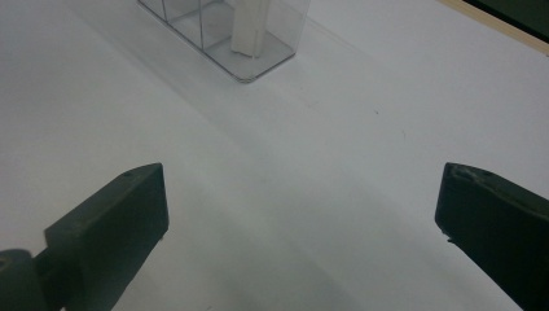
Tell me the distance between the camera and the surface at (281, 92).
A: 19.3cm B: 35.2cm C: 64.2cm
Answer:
A
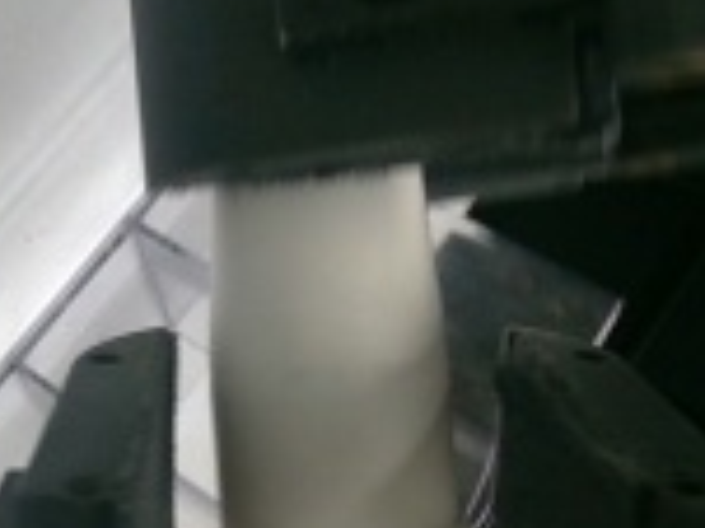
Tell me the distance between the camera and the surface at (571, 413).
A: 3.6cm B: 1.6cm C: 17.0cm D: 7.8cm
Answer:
D
